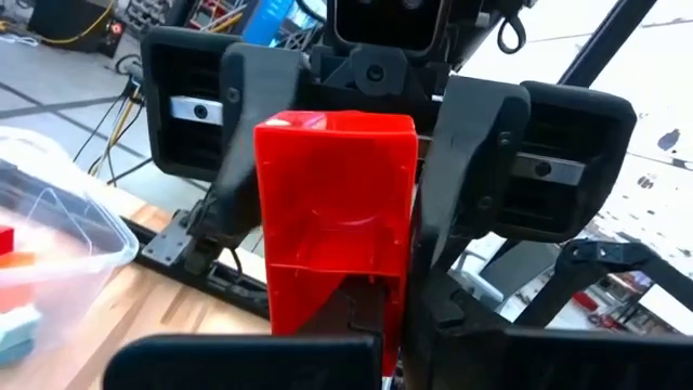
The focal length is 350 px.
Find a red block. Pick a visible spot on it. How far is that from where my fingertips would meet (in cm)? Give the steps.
Where the fingertips would meet: pixel (382, 259), depth ≈ 11.0 cm
Red block: pixel (336, 157), depth ≈ 7.6 cm
Ahead = object depth - fingertip depth = 7.6 - 11.0 = -3.4 cm
Right of the fingertips ≈ -1.3 cm
Down from the fingertips ≈ -2.8 cm
Straight-line distance = √(ahead² + right² + down²) = √((-3.4)² + (-1.3)² + (-2.8)²) = 4.6 cm
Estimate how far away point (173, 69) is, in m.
0.147
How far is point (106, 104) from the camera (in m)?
3.233
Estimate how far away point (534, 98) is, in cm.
12.5
